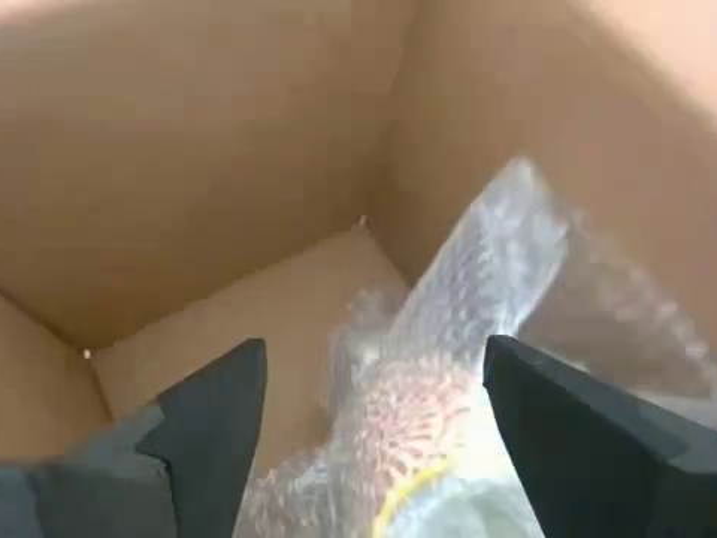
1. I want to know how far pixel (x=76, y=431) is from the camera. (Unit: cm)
26.6 cm
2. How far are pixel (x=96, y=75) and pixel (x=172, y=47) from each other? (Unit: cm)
3.3 cm
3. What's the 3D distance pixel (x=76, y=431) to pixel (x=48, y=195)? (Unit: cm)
13.7 cm
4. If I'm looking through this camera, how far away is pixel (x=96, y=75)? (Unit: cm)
18.8 cm
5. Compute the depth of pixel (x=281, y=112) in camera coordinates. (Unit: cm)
26.6 cm
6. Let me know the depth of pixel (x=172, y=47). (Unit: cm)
19.7 cm
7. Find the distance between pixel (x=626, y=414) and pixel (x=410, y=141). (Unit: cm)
26.6 cm
